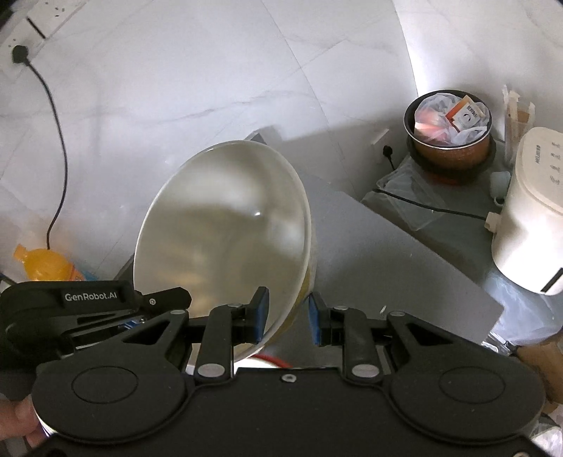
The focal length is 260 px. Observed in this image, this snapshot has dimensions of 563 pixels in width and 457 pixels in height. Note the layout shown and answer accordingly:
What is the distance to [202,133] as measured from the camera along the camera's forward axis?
452 millimetres

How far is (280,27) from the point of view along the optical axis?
0.404m

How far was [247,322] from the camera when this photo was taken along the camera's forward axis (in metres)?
0.094

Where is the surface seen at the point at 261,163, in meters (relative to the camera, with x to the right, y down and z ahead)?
(-0.019, -0.045, 0.169)

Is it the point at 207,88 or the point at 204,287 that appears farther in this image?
the point at 207,88

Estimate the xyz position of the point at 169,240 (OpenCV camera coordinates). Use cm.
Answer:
(-9.5, 0.7, 19.1)

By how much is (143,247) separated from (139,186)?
1.048 feet

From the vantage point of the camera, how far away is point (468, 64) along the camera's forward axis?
1.538ft

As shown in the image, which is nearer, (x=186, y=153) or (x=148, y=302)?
(x=148, y=302)

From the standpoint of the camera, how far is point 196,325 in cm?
8.5

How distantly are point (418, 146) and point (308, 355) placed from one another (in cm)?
52.3

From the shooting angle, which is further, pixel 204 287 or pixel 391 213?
pixel 391 213

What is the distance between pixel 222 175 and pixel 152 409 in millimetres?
169

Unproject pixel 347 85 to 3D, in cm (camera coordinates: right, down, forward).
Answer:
(14.4, -36.3, 56.8)

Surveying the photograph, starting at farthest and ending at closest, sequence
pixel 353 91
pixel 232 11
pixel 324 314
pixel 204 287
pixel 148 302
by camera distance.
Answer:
pixel 353 91 > pixel 232 11 > pixel 204 287 > pixel 148 302 > pixel 324 314

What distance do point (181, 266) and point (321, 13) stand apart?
57.8cm

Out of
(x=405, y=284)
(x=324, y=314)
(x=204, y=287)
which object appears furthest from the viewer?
(x=405, y=284)

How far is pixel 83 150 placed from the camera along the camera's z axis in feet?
1.085

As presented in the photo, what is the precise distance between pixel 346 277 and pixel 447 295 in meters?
0.124

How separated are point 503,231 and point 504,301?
159 millimetres

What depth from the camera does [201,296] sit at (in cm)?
19.4

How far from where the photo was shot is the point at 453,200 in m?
0.529

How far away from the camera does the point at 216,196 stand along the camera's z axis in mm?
196
